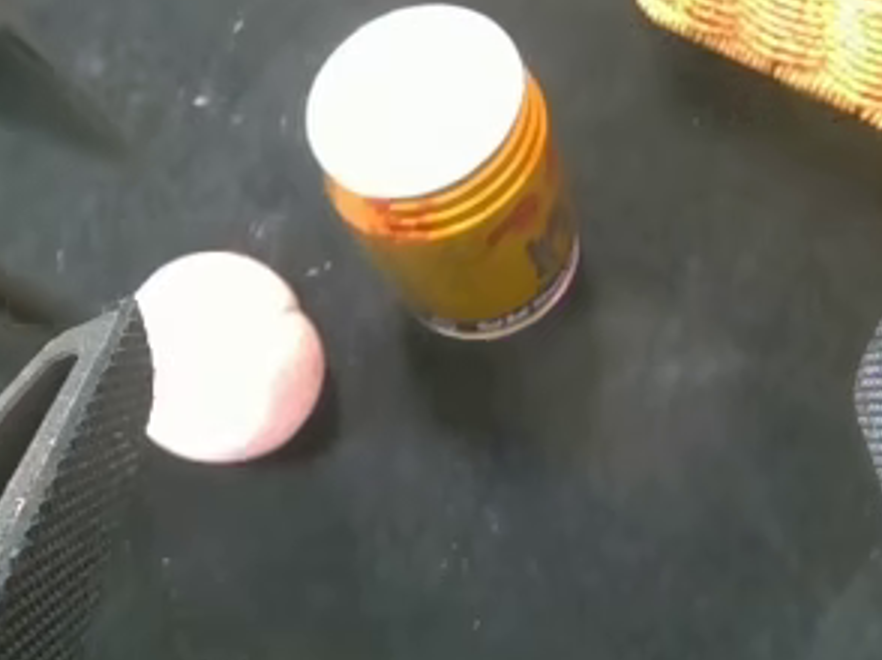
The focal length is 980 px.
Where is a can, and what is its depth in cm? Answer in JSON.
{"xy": [427, 118], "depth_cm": 25.5}
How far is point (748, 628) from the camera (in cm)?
27.6
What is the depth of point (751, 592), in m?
0.28
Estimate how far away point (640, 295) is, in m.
0.32
